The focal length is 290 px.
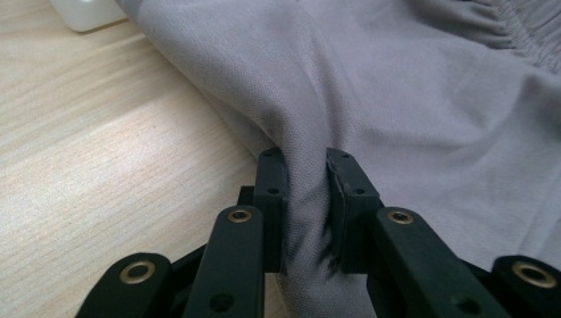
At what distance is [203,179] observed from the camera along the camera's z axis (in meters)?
0.124

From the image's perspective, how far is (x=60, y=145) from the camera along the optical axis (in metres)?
0.120

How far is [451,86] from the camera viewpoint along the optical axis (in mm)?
161

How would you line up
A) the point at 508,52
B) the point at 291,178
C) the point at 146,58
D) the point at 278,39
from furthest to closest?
the point at 508,52 → the point at 146,58 → the point at 278,39 → the point at 291,178

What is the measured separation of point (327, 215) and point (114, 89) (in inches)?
4.49

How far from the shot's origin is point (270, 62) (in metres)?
0.104

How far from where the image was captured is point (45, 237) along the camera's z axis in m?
0.105

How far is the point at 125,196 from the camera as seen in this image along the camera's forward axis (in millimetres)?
116

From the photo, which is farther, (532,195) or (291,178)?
(532,195)

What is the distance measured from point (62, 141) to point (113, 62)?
0.045 m

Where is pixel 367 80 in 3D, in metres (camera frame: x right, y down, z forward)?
(0.044, -0.040, 0.147)

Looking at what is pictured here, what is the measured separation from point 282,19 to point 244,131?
0.056 m

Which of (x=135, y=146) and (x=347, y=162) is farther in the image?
(x=135, y=146)

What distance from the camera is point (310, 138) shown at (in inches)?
3.86

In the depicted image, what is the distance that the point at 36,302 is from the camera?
9.7 cm

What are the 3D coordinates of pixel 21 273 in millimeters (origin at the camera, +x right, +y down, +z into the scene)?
(-90, 40, 100)

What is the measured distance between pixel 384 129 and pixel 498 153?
0.070 metres

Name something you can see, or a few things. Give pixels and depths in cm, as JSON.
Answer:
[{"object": "cloth", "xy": [397, 100], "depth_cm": 14.3}]
